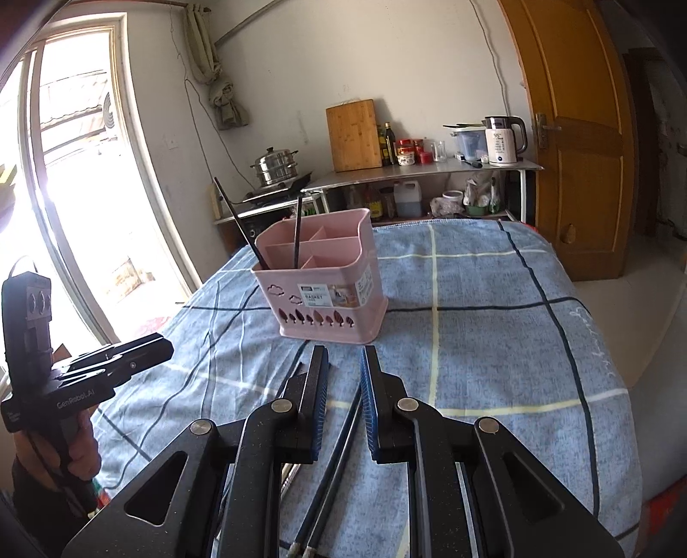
In camera coordinates, the spot at pixel column 261, row 270 has a depth of 34.1 centimetres.
In camera coordinates, the spot at pixel column 323, row 332 has a depth of 33.7 centimetres.
In camera coordinates, the spot at pixel column 158, row 246 has a depth of 128.4 centimetres.
In camera coordinates, the spot at pixel column 123, row 220 has a depth of 243.4 centimetres.
